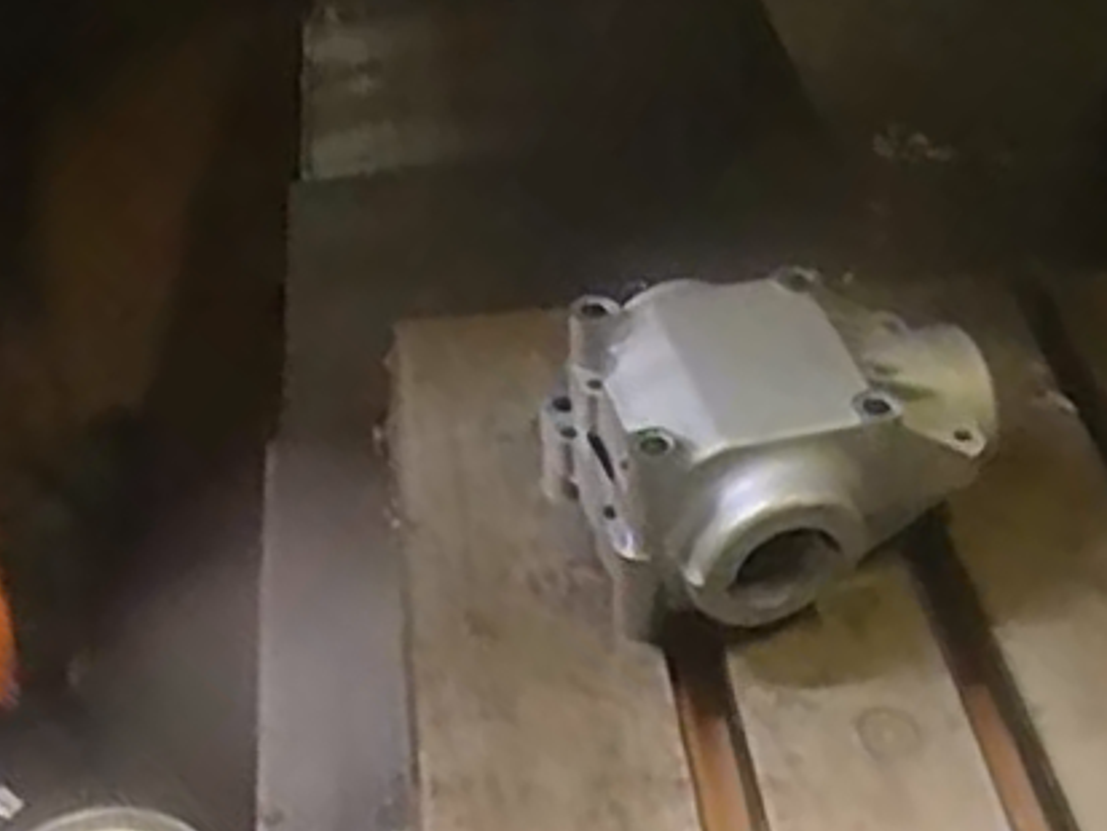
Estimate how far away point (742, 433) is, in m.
0.542
